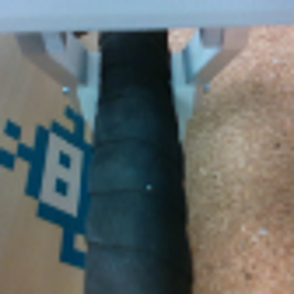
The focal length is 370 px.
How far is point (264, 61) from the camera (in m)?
0.300
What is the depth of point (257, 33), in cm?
31.8
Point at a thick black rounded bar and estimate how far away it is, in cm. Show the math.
Pixel: (138, 176)
Endpoints: (92, 162), (180, 162)
Span in pixels = 180 − 92 = 88 px
True span ≈ 3.0 cm
Distance = focal length × true span ÷ span in pixels = 370 × 3.0 ÷ 88 = 12.6 cm
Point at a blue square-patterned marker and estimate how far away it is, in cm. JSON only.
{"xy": [54, 176], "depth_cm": 19.6}
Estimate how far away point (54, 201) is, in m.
0.193
